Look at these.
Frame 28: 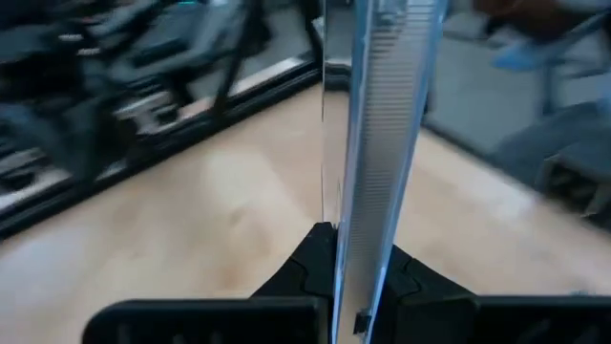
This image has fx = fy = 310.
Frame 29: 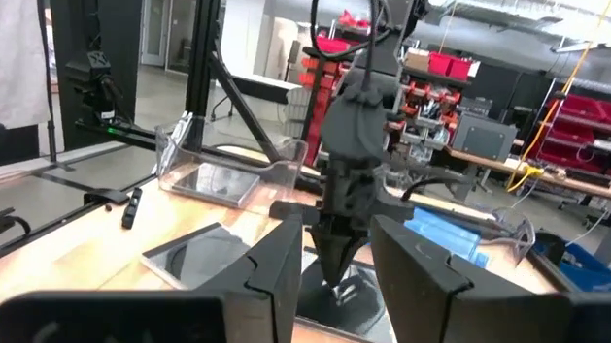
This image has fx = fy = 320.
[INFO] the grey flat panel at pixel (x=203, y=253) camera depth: 0.404 m.
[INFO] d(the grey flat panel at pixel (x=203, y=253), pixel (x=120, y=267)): 0.093 m.
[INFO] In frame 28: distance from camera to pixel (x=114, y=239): 0.418 m.
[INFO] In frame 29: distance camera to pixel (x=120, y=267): 0.351 m.
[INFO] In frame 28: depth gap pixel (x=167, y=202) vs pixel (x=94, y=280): 0.083 m.
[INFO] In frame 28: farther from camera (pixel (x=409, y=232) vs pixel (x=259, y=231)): Pixel (x=259, y=231).
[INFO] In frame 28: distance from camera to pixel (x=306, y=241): 0.087 m.
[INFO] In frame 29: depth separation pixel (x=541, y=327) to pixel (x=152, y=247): 0.357 m.
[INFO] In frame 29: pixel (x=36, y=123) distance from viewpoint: 2.170 m.
